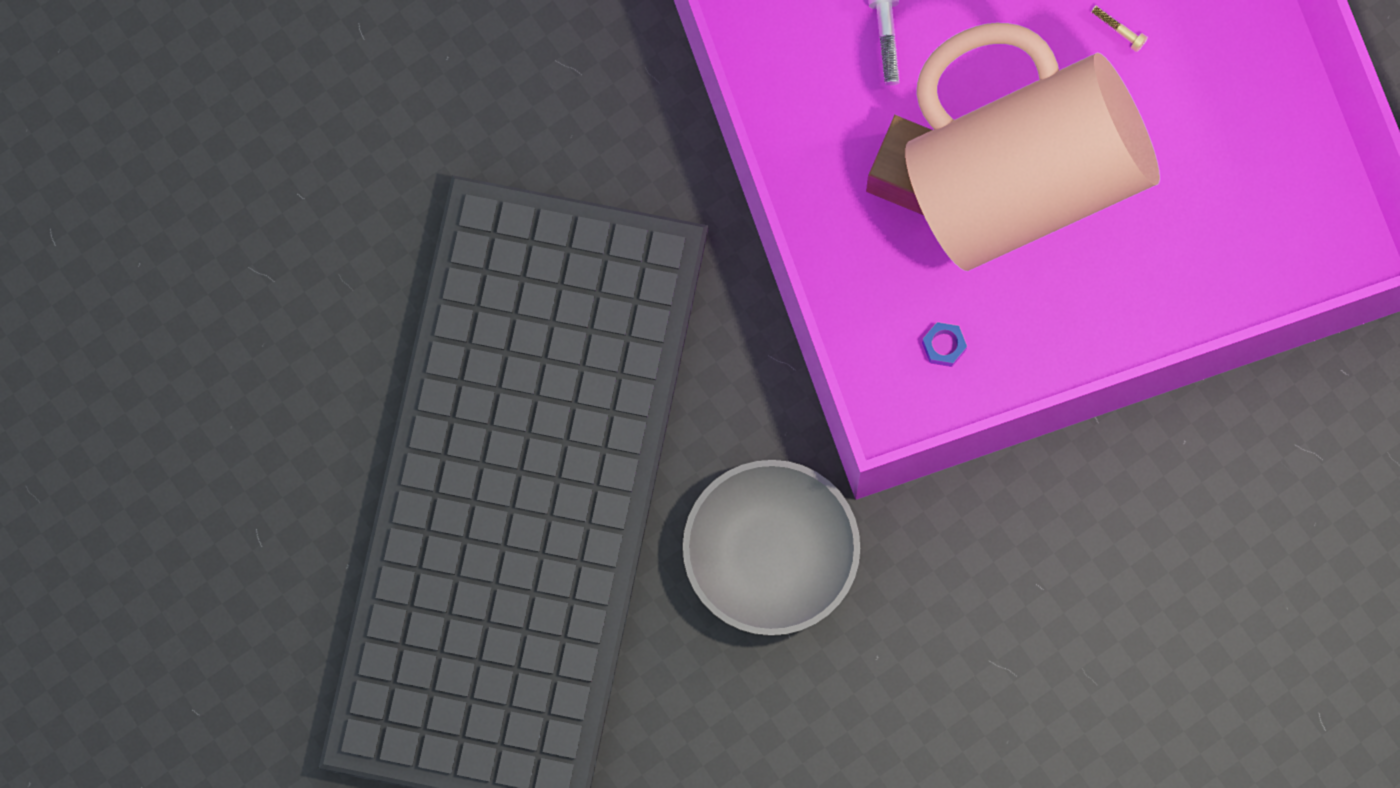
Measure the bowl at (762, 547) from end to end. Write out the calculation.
Physical size ≈ 8.5 cm
Edges: (683, 547), (859, 547)
Apparent size = 859 - 683 = 176 px
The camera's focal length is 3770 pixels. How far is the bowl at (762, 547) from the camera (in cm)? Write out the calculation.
Distance from the camera = focal length · physical size / apparent size = 3770 · 8.5 / 176 = 182.1 cm
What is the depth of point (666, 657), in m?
1.839
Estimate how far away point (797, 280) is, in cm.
180.0
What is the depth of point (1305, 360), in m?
1.866
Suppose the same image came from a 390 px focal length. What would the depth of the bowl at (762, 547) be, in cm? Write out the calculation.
Distance from the camera = focal length · physical size / apparent size = 390 · 8.5 / 176 = 18.8 cm
